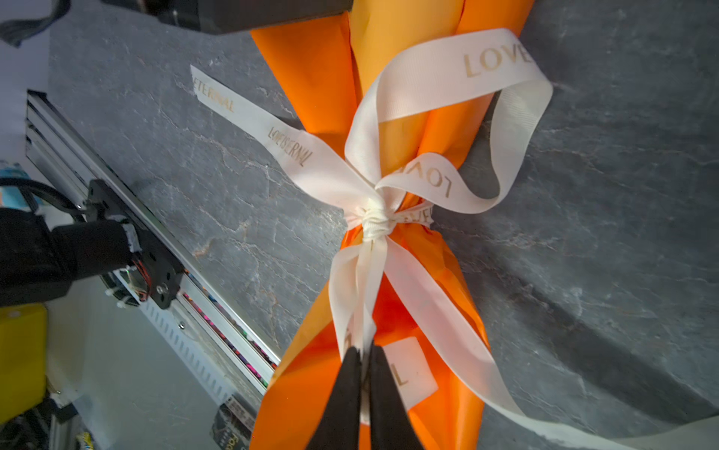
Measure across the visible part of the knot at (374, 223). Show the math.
True size ≈ 1.8 cm
Edge pixels: (362, 225), (395, 221)
Size in pixels = √((395 - 362)² + (225 - 221)²) = 33 px
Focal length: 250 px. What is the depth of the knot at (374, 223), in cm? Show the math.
Depth = focal length · true size / size in pixels = 250 · 1.8 / 33 = 13.6 cm
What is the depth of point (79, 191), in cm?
38.2
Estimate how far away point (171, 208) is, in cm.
30.3
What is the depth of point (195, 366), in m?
0.328
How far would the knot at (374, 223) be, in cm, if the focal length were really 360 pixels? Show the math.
Depth = focal length · true size / size in pixels = 360 · 1.8 / 33 = 19.6 cm
